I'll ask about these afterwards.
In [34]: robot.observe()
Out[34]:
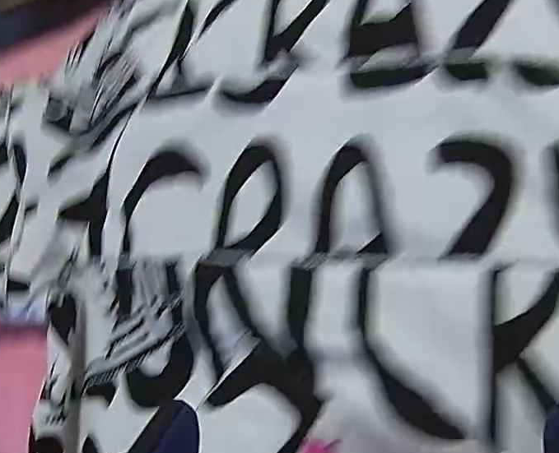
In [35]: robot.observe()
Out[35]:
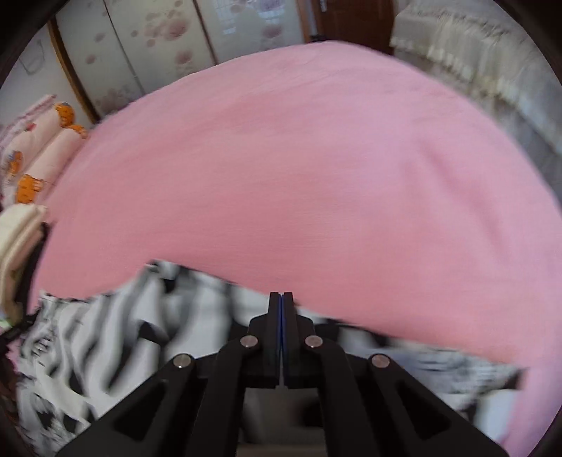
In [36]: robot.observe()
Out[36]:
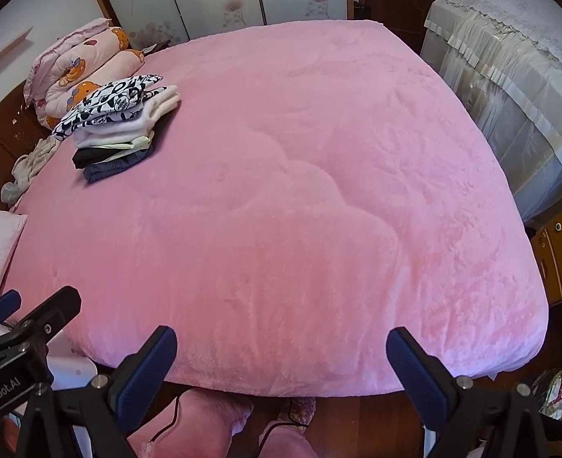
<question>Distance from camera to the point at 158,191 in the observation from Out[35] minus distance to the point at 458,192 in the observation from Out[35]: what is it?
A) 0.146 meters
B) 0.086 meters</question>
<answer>B</answer>
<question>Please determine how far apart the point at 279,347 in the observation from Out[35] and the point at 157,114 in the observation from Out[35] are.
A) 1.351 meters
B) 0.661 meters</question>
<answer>B</answer>
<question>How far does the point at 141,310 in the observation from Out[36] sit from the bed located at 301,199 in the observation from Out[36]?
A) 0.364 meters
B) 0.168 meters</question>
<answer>A</answer>
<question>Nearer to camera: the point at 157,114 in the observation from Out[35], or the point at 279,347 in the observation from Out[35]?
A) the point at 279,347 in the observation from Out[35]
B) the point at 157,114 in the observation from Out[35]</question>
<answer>A</answer>
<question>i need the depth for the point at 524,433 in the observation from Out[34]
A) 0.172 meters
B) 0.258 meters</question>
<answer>A</answer>
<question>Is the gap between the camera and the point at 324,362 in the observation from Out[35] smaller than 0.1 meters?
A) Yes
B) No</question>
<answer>A</answer>
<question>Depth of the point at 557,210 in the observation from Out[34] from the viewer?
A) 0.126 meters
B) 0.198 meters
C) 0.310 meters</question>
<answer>B</answer>
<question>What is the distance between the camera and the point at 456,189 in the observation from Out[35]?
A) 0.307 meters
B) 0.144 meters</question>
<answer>B</answer>
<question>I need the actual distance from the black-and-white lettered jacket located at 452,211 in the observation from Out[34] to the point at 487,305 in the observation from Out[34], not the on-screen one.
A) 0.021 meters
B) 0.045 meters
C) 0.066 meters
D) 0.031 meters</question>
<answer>B</answer>
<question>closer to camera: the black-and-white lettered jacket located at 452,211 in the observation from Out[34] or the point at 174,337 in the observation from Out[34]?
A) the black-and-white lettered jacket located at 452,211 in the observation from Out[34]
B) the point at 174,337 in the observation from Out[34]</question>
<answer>A</answer>
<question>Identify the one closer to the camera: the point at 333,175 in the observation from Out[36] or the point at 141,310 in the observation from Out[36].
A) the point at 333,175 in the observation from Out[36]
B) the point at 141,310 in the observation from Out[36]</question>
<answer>B</answer>
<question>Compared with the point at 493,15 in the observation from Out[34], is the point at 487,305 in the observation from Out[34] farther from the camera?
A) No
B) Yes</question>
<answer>A</answer>
